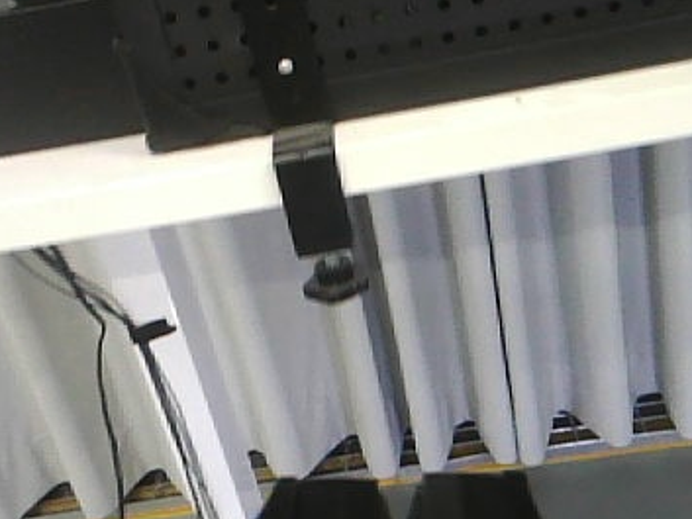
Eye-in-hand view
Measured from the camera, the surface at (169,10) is 472 mm away.
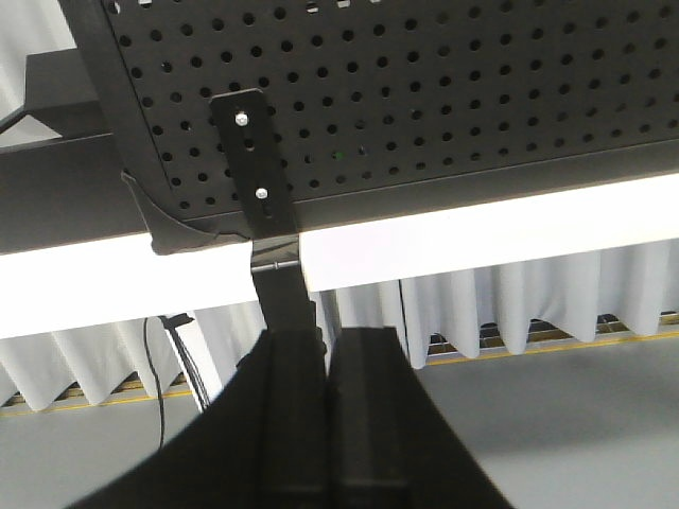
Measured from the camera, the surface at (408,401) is 87 mm away.
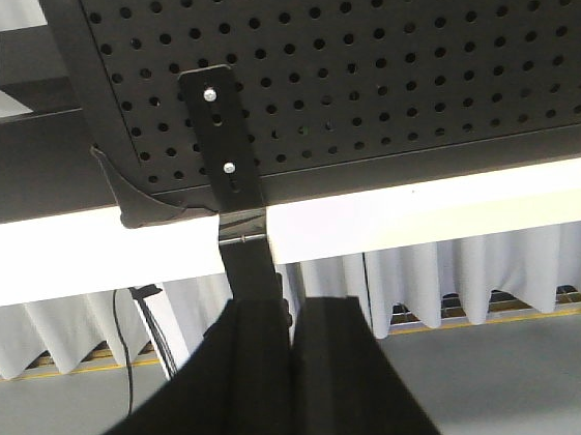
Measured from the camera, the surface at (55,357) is 1352 mm away.
